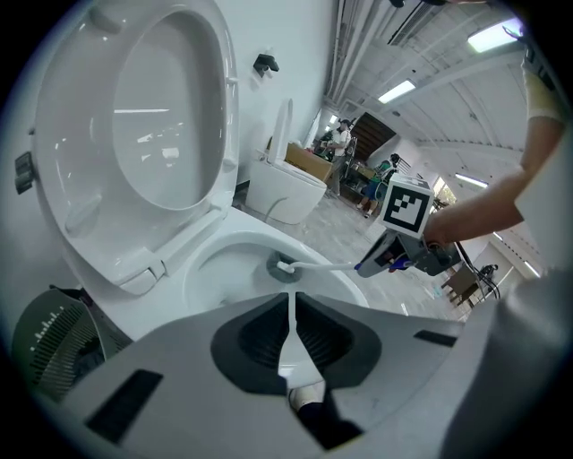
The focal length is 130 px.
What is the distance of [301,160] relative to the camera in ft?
5.08

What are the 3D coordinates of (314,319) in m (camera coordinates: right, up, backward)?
(0.016, -0.061, -0.079)

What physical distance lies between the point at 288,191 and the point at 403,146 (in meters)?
4.99

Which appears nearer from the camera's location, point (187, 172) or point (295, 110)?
point (187, 172)

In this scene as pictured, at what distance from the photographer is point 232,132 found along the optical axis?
26.1 centimetres

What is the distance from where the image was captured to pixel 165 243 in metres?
0.17

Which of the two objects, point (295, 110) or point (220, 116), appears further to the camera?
point (295, 110)

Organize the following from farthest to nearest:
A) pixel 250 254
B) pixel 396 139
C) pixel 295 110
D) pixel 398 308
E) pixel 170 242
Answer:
1. pixel 396 139
2. pixel 295 110
3. pixel 398 308
4. pixel 250 254
5. pixel 170 242

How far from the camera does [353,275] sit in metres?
1.08

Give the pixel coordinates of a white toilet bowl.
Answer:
(216, 256)

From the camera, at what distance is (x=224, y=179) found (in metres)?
0.31

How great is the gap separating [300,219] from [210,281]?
105.3 cm

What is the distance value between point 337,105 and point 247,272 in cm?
547.6

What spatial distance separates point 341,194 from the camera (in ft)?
12.90

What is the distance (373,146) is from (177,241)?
19.217ft

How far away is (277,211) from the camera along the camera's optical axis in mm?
1202

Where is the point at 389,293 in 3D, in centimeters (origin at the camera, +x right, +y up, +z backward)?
(99.2, -65.2, -108.7)

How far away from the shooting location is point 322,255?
44.02 inches
